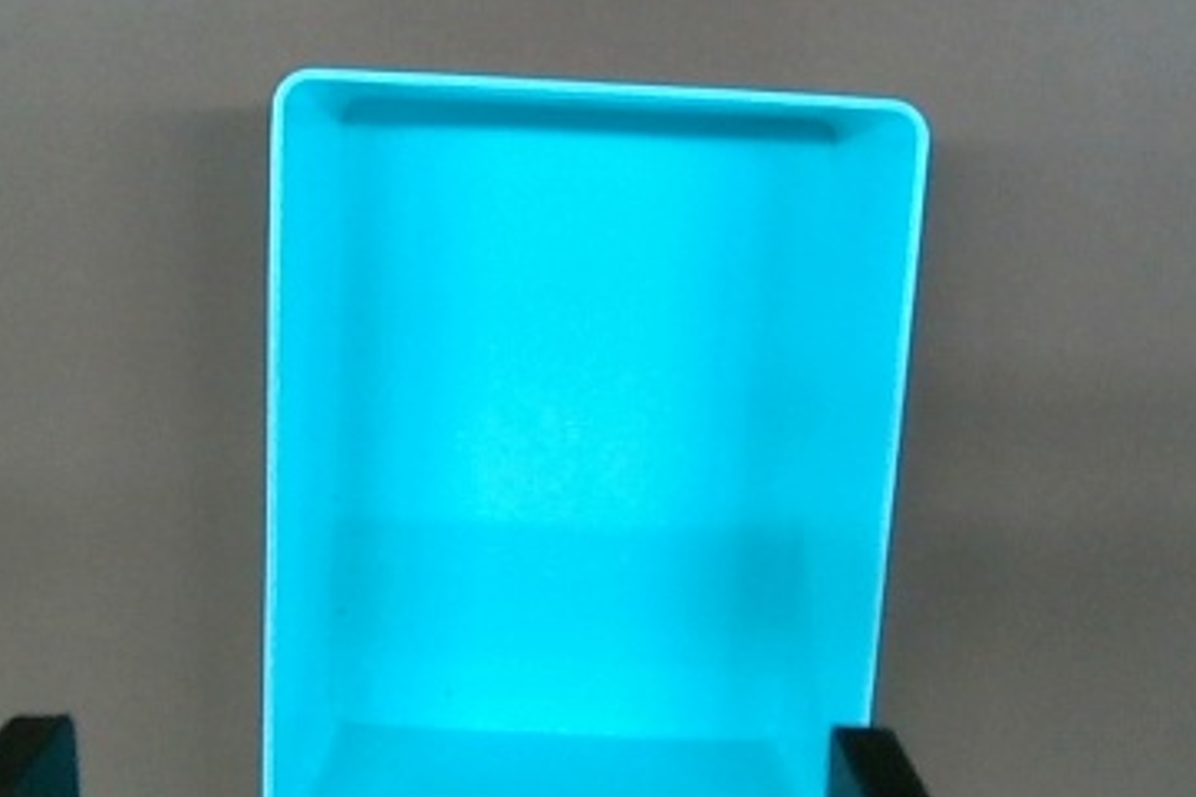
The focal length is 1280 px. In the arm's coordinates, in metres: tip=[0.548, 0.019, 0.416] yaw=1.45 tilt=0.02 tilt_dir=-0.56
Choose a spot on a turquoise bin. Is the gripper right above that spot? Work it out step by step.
Turquoise bin: pixel (588, 324)
Where the gripper would land: (522, 309)
Offset right in the picture ≈ 0.028 m
Offset up in the picture ≈ -0.007 m
Picture right, in the arm's axes = (cos(yaw), sin(yaw)) = (cos(1.45), sin(1.45)) = (0.121, 0.993)
Picture up, in the arm's axes = (-sin(yaw), cos(yaw)) = (-0.993, 0.121)
Move = offset right × picture right + offset up × picture up = 0.028 × (0.121, 0.993) + (-0.007) × (-0.993, 0.121) = (0.010, 0.027) m
New position = tip + move = (0.548, 0.019) + (0.010, 0.027) = (0.558, 0.046) m
Distance to move = √(0.010² + 0.027²) = 0.029 m
Lined up (within 0.02 m)? 0.029 ≥ 0.02, so no
